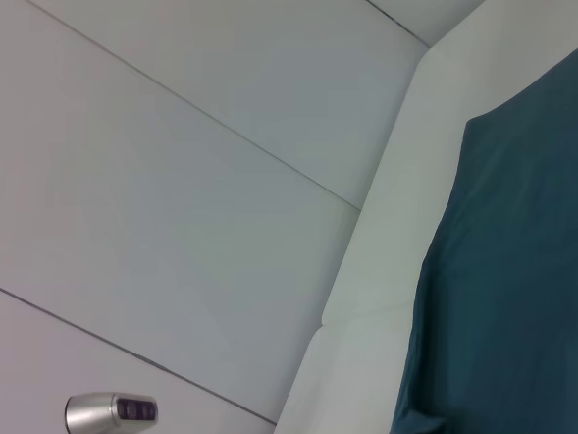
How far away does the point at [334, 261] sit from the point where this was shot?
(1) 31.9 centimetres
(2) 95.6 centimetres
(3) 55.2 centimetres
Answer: 2
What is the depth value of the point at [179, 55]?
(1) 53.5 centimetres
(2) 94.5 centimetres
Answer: 2
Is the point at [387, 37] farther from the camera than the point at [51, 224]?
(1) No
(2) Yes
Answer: 2
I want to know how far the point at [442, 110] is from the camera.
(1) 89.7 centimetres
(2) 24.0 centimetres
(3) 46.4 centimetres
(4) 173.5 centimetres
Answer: 1
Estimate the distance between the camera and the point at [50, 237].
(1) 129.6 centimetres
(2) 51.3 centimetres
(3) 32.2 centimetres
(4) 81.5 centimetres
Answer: 4
